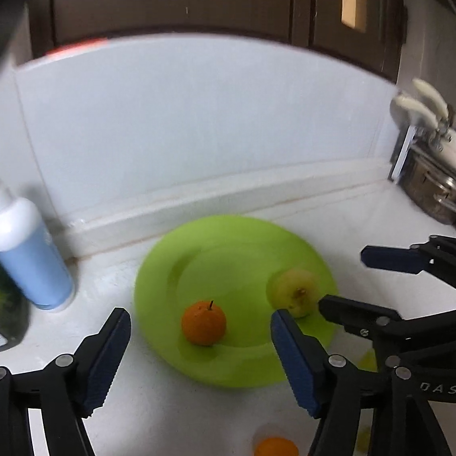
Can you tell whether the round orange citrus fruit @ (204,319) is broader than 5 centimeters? nope
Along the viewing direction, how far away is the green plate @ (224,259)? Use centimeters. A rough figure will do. Its depth is about 30 centimeters.
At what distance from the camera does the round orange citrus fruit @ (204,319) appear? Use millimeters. 203 millimeters.
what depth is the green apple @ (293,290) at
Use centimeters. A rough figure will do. About 21 centimeters from the camera.
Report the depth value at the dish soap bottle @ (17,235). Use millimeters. Roughly 164 millimeters.
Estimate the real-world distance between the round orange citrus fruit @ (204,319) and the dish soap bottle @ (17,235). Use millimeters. roughly 175 millimeters
